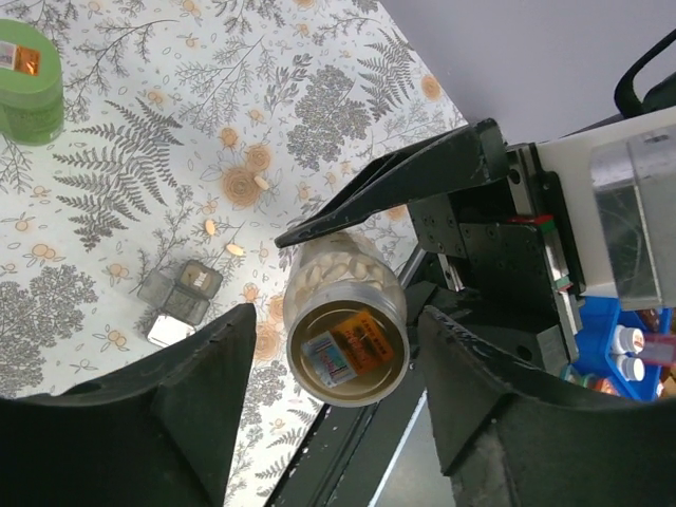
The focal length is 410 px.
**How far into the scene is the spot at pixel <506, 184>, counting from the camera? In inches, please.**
6.8

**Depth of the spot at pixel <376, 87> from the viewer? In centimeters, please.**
58.3

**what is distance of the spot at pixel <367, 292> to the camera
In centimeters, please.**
13.9

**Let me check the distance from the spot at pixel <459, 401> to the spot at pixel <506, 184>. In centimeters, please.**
10.8

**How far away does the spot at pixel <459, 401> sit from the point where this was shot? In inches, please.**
3.9

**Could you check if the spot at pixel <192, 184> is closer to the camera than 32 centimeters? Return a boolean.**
false

